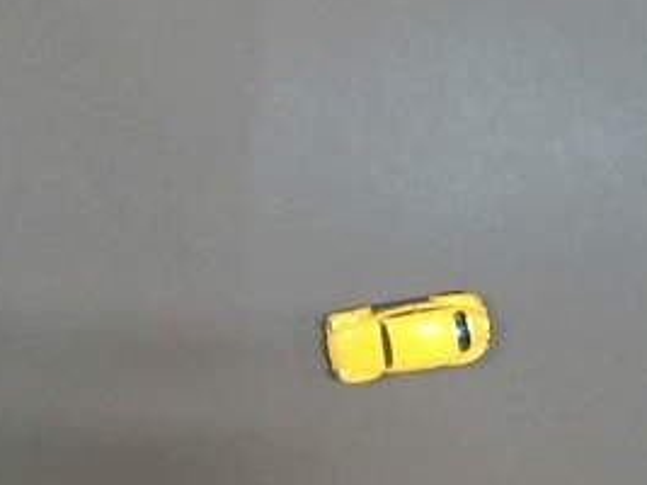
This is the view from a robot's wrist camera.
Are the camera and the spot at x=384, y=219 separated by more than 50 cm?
yep
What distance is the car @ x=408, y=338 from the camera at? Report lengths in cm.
approximately 59.5 cm
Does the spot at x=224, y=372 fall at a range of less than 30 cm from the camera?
nope
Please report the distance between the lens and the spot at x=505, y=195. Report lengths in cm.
approximately 62.6 cm
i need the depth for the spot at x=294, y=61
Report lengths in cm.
approximately 62.7 cm
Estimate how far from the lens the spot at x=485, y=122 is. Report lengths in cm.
approximately 62.5 cm
